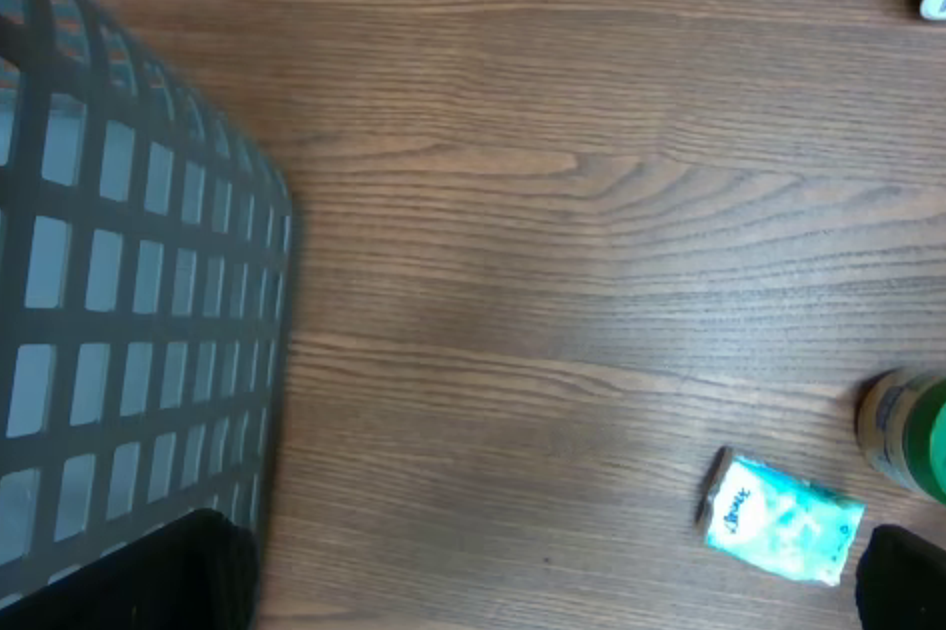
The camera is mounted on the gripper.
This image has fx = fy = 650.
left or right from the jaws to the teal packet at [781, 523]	right
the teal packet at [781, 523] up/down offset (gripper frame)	7 inches down
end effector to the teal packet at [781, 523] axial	8 inches
